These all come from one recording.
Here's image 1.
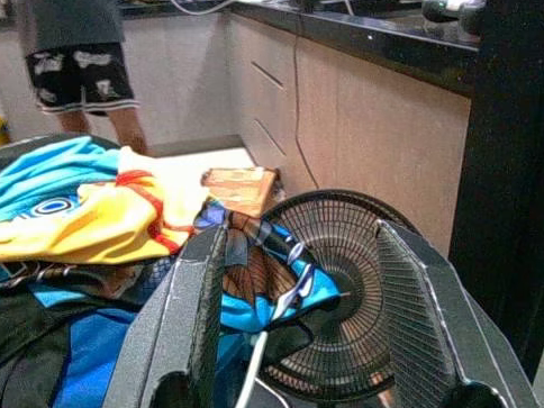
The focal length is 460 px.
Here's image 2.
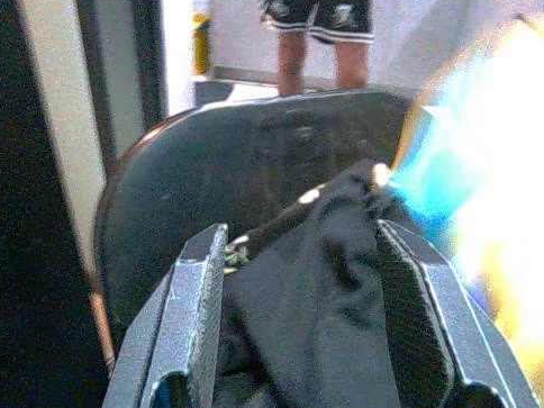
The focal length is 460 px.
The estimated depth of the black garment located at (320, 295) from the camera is 21.9 cm.
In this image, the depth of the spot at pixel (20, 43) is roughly 22.4 cm.
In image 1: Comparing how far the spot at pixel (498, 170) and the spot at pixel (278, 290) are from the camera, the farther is the spot at pixel (498, 170).
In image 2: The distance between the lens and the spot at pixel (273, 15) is 111.0 cm.
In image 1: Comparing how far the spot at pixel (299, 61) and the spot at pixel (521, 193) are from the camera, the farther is the spot at pixel (299, 61).
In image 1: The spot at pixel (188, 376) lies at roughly 7.0 cm from the camera.
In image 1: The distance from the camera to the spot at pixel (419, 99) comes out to 67.5 cm.
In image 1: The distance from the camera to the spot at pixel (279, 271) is 39.9 cm.
